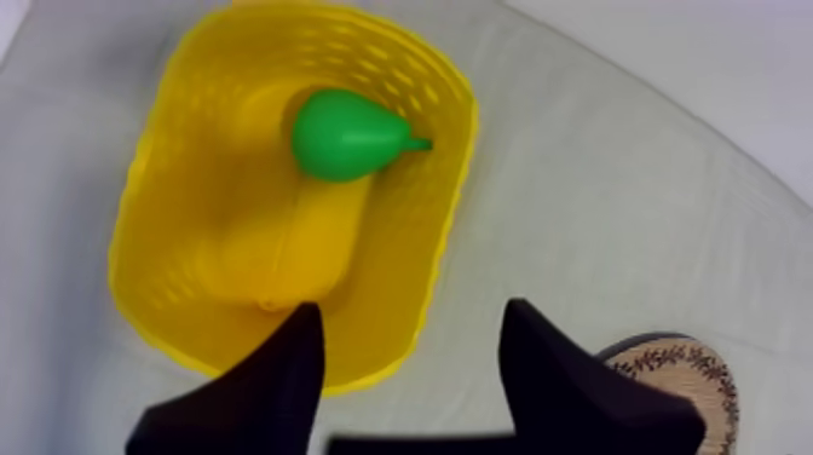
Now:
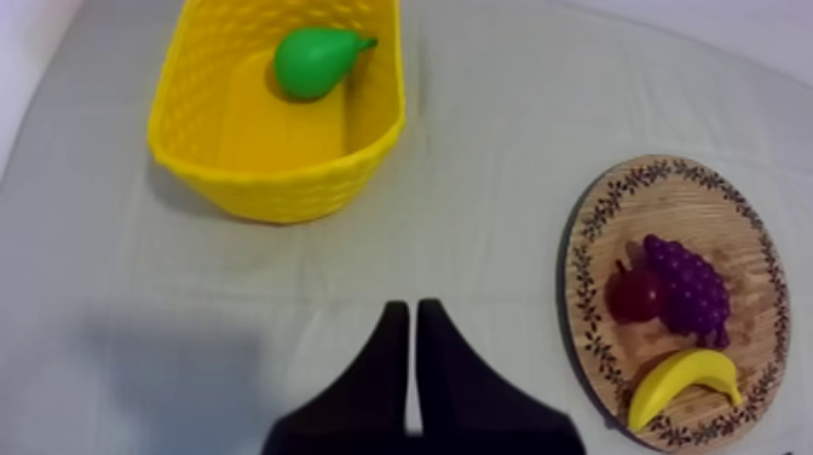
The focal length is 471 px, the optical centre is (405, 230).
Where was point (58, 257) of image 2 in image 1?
[23, 275]
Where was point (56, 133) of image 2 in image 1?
[26, 106]
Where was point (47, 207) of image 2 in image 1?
[12, 208]
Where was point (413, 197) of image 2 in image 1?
hidden
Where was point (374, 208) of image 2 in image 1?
hidden
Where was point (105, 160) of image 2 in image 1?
[77, 168]
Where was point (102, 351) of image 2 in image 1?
[67, 392]
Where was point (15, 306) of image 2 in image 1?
out of view
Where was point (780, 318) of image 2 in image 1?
out of view
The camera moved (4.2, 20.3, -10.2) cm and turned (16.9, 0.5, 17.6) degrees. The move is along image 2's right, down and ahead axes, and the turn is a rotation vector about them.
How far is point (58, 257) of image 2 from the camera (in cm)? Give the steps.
In image 1: (23, 275)
Lens distortion: too large to triangulate
Depth by eye ~ 37.4 cm
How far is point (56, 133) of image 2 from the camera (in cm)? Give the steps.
In image 1: (26, 106)
Lens distortion: too large to triangulate
Depth by eye ~ 42.0 cm
